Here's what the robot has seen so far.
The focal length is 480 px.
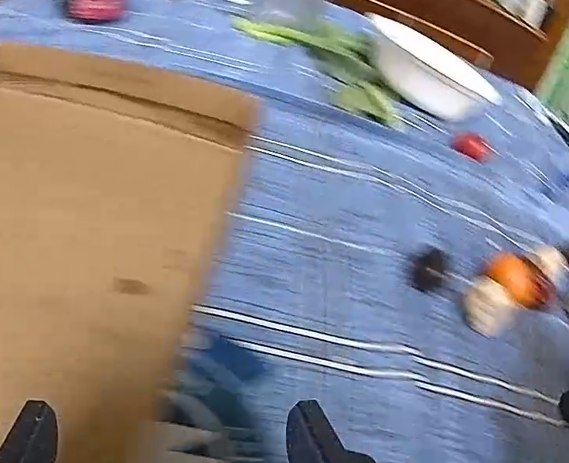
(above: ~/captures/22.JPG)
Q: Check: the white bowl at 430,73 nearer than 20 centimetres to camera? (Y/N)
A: N
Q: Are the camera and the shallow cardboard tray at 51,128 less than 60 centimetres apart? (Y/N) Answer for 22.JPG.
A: Y
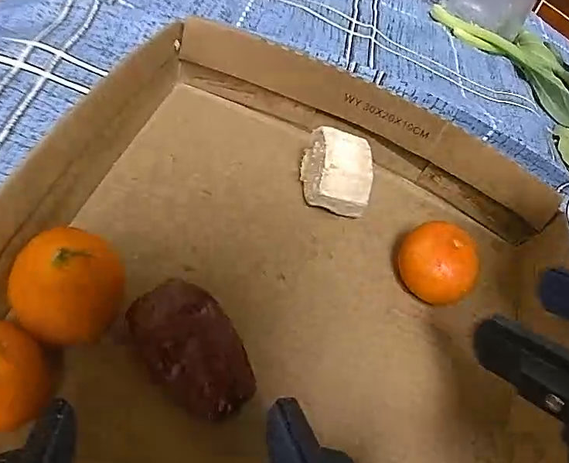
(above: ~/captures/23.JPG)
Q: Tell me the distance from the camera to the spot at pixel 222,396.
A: It's 12.5 centimetres away.
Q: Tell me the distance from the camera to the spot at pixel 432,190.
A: Roughly 22.8 centimetres.
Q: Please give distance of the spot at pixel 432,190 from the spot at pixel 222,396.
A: About 15.2 centimetres.
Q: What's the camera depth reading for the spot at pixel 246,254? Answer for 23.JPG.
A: Approximately 17.6 centimetres.
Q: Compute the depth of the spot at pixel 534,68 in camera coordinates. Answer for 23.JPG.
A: That's 35.9 centimetres.
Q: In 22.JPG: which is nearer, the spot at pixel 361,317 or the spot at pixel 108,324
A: The spot at pixel 108,324, it seems.
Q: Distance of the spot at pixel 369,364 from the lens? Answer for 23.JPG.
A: Estimated at 16.5 centimetres.
